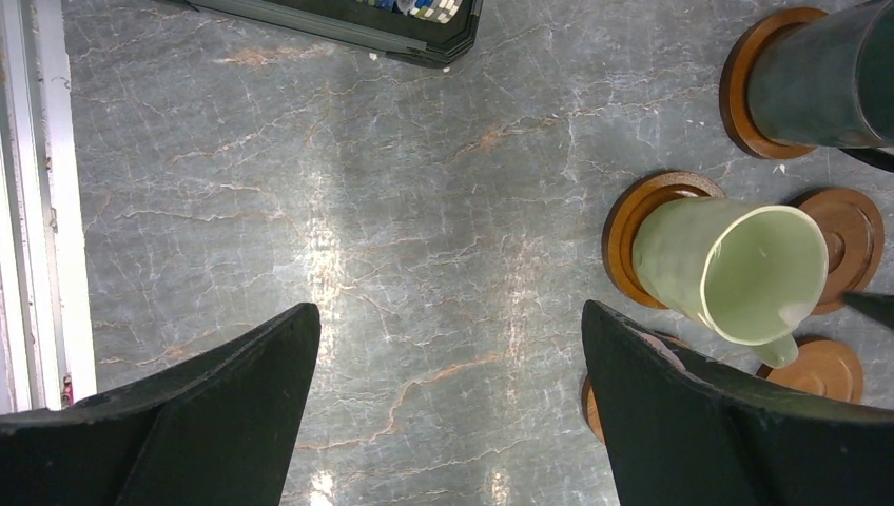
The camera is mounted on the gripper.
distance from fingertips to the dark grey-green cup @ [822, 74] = 29.0 centimeters
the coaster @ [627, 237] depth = 34.8 centimeters
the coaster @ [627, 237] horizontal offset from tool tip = right: 13.6 centimeters
